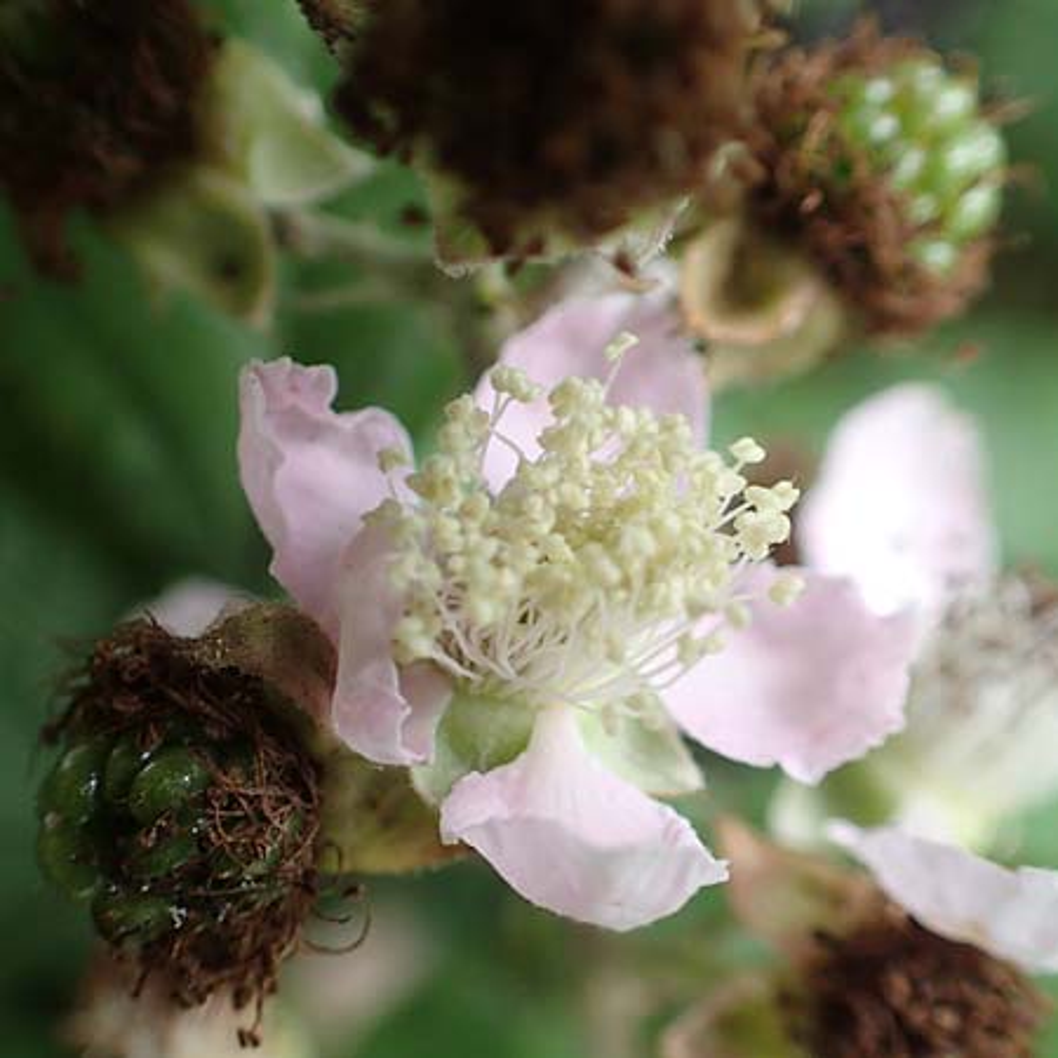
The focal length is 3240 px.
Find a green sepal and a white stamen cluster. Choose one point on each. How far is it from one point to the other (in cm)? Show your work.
Green sepal: at (203, 243), depth ~ 11.8 cm
White stamen cluster: at (579, 548), depth ~ 10.5 cm
Offset in the image plane ~ 1.7 cm
Depth offset = 11.8 - 10.5 = 1.3 cm
Straight-line distance = sqrt(offset in the image plane**2 + depth offset**2) = sqrt(1.7**2 + 1.3**2) = 2.1 cm
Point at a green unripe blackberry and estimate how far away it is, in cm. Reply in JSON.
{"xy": [184, 812], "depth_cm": 10.1}
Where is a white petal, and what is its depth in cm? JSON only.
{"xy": [579, 833], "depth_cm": 10.0}
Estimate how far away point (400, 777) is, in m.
0.104
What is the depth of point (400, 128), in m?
0.092
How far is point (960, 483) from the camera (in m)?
0.132
